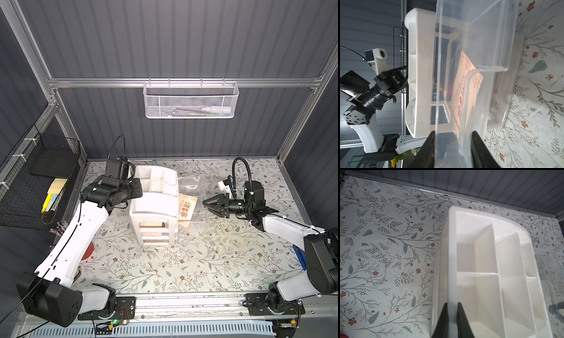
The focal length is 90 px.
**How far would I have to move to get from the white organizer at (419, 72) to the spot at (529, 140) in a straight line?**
0.246 m

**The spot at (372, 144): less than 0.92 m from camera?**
yes

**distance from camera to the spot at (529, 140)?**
0.189 m

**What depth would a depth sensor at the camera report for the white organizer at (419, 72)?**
0.149 m

